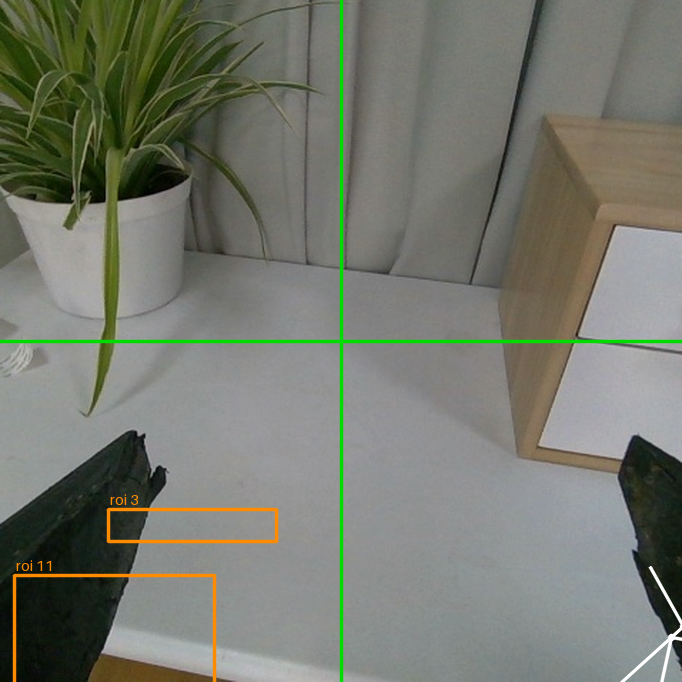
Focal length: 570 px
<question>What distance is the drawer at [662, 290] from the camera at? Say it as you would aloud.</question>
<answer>Thirty-five centimetres.</answer>
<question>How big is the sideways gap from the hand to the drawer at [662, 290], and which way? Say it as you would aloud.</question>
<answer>Right by twenty centimetres.</answer>
